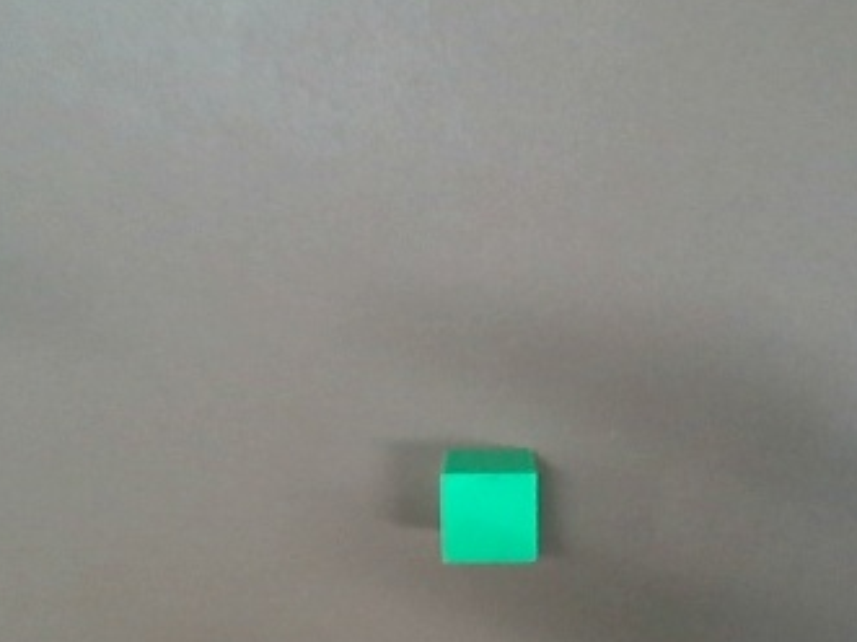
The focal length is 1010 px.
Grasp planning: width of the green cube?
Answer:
35 mm
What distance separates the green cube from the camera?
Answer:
363 mm
